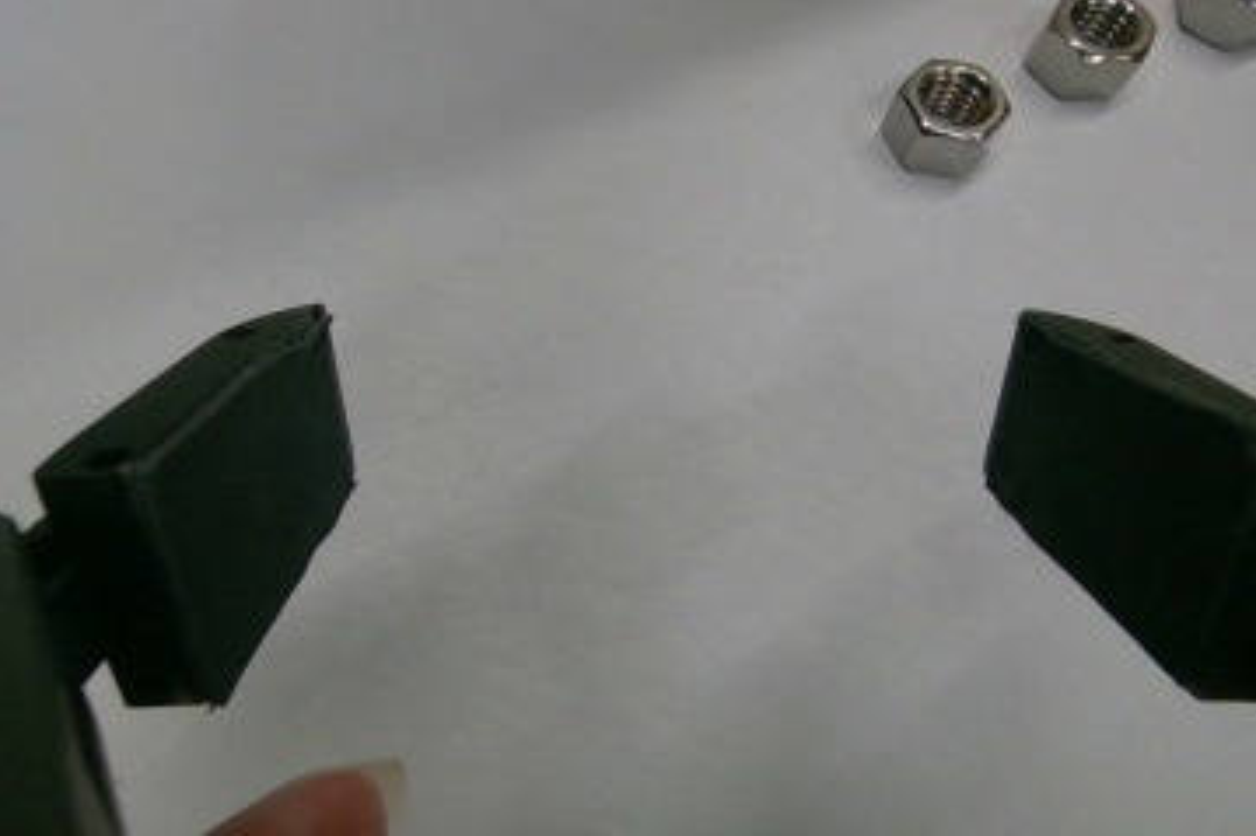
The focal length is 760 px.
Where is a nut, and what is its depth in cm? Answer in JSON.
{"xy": [949, 110], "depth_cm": 16.0}
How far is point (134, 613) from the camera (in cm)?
6.5
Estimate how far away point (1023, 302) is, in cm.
15.2
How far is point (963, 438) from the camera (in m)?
0.141
